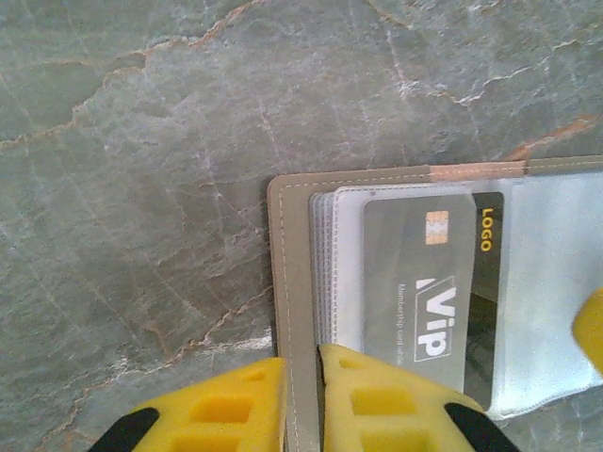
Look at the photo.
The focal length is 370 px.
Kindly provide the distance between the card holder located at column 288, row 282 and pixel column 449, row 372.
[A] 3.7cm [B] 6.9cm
[B]
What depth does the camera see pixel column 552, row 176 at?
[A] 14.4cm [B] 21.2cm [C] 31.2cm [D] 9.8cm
[A]
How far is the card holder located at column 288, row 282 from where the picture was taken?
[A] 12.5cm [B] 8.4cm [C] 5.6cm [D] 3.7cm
[A]
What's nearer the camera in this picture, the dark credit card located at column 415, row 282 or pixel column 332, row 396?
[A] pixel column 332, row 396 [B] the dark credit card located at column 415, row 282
[A]
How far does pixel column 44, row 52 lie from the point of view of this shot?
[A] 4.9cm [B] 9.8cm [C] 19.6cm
[B]
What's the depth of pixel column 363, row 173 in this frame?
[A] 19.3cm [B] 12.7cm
[B]
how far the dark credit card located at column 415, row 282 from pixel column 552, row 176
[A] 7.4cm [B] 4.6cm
[A]
